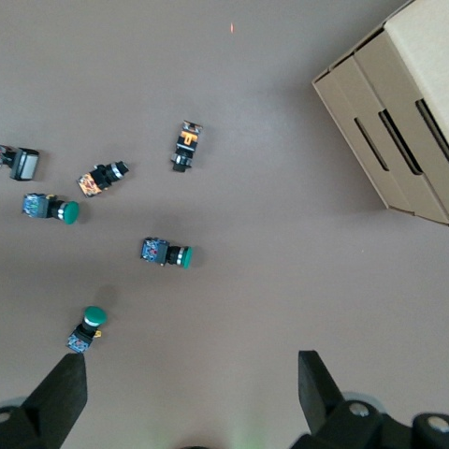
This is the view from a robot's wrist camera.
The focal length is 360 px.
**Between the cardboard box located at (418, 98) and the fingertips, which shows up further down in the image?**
the fingertips

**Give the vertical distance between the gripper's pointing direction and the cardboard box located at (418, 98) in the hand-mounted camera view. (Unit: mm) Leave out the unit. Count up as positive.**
158

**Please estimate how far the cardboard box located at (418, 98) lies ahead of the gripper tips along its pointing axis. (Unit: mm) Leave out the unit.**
190

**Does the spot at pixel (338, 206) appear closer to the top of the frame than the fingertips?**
yes

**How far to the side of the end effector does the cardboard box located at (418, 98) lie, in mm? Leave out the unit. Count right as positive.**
202

